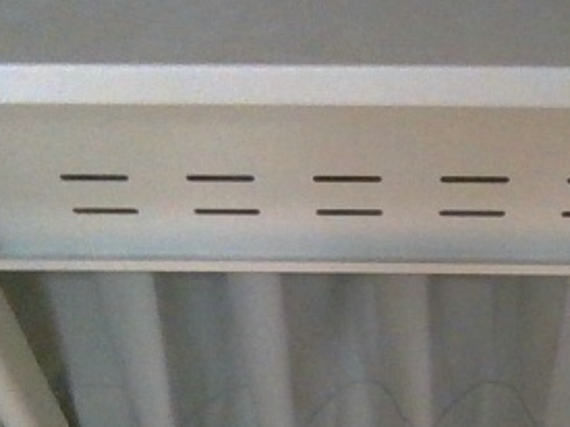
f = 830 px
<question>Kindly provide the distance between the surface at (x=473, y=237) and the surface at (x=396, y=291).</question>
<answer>about 164mm</answer>
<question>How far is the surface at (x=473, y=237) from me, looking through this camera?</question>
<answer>about 563mm</answer>
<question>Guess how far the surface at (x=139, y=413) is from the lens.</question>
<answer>about 728mm</answer>
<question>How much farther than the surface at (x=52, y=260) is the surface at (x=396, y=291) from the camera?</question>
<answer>about 135mm</answer>
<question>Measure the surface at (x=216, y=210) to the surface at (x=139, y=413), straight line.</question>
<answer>about 255mm</answer>
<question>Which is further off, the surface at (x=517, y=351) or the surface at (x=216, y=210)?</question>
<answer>the surface at (x=517, y=351)</answer>
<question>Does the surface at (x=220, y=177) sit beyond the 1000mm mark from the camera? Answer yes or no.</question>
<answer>no</answer>
